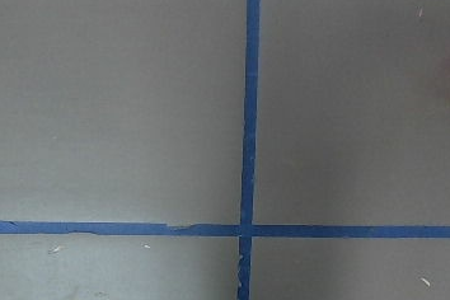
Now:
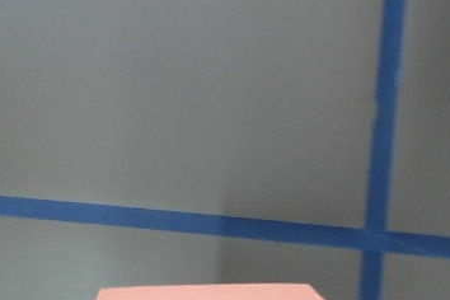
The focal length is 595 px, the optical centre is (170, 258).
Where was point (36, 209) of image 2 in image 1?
out of view
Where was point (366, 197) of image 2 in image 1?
out of view
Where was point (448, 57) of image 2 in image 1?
out of view
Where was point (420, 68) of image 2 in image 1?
out of view
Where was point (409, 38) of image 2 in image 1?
out of view
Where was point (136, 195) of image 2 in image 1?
out of view
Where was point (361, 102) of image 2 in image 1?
out of view
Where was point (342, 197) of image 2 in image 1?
out of view
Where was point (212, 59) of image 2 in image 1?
out of view
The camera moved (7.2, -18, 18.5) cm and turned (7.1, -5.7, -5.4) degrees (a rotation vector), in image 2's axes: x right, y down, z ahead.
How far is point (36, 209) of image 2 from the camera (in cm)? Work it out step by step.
Same point in image 1: out of view, so can't triangulate
Depth by eye ≈ 28.4 cm
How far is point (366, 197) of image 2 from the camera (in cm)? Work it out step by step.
Same point in image 1: out of view, so can't triangulate
Depth by eye ≈ 26.5 cm
